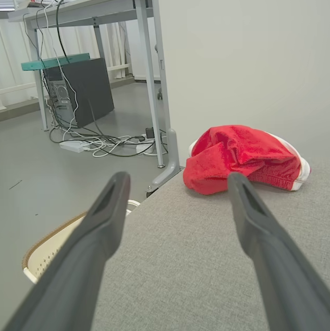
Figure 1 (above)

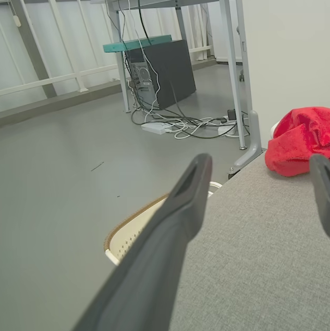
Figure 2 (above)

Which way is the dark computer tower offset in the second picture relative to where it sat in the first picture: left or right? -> right
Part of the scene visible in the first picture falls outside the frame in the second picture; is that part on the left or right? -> right
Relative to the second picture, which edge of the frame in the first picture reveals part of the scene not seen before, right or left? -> right
